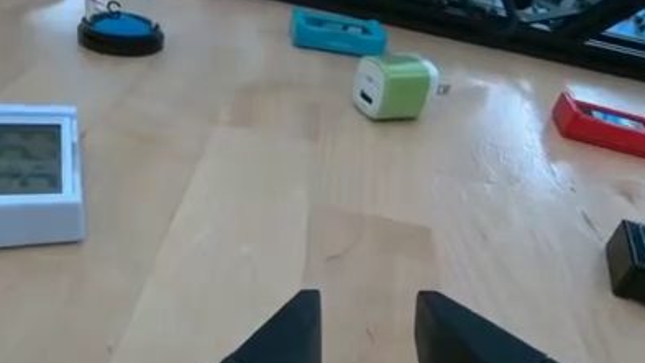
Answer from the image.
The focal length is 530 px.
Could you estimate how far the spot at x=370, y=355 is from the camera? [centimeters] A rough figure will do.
Looks like 15 cm.
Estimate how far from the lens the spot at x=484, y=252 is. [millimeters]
203 mm.
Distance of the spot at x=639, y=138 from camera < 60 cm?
yep
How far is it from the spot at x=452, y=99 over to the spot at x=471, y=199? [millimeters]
It's about 116 mm.
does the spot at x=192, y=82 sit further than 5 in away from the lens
yep
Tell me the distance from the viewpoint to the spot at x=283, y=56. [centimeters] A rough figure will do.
It's about 33 cm away.
